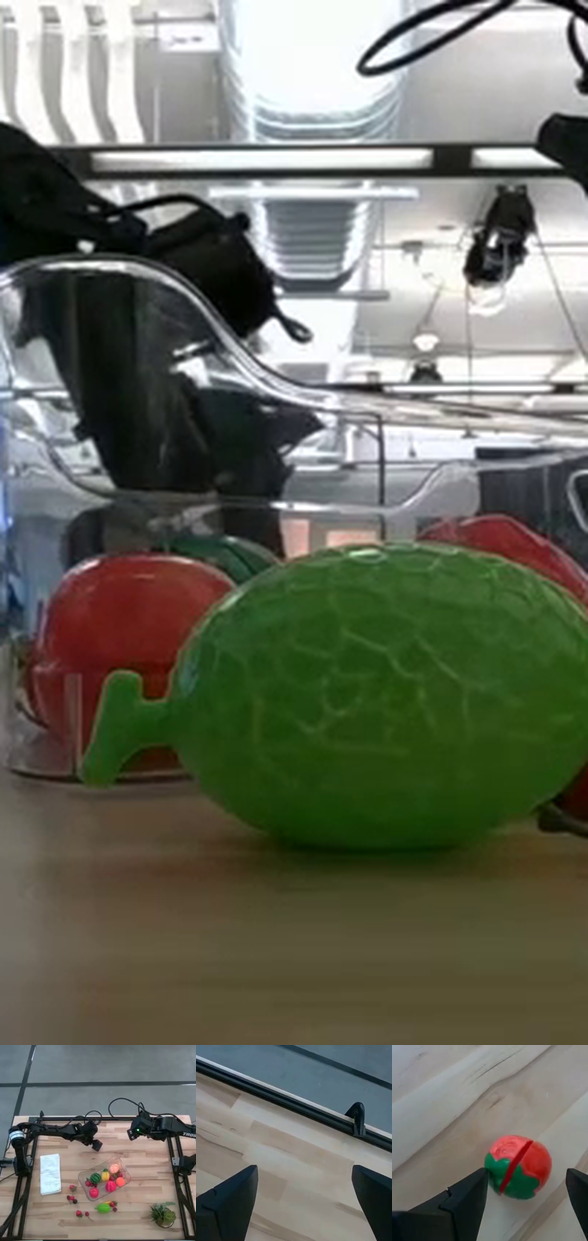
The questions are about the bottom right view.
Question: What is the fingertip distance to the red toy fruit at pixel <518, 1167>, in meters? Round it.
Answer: 0.01 m

